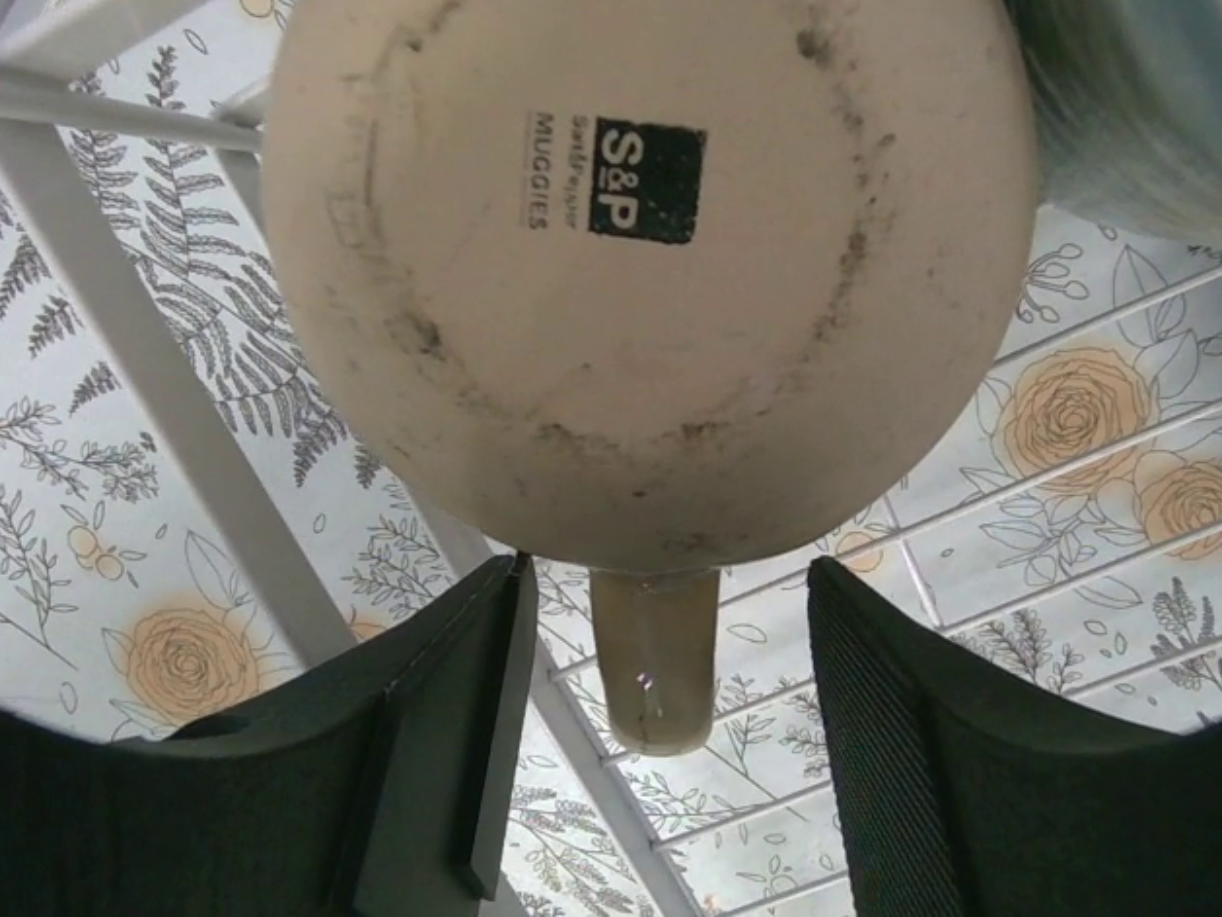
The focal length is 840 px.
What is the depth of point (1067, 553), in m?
0.226
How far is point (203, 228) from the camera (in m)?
0.218
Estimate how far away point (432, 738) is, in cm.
8.7
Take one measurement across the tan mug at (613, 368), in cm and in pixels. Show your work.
Actual size ≈ 7.5 cm
Endpoints: (312, 368), (987, 368)
Size in pixels = 987 − 312 = 675 px
